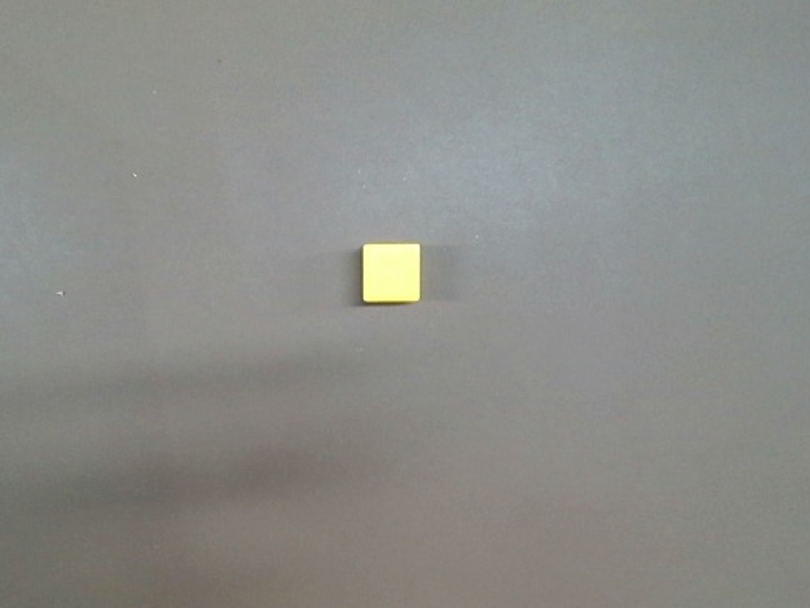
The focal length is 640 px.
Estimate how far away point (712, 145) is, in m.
0.57
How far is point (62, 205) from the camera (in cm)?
60.1
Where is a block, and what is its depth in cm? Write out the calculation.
Position in the image: (389, 264)
Endpoints: (391, 245), (391, 303)
Apparent span = 303 - 245 = 58 px
Physical span ≈ 5.0 cm
Depth = focal length × physical span / apparent span = 640 × 5.0 / 58 = 55.2 cm
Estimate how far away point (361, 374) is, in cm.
63.0
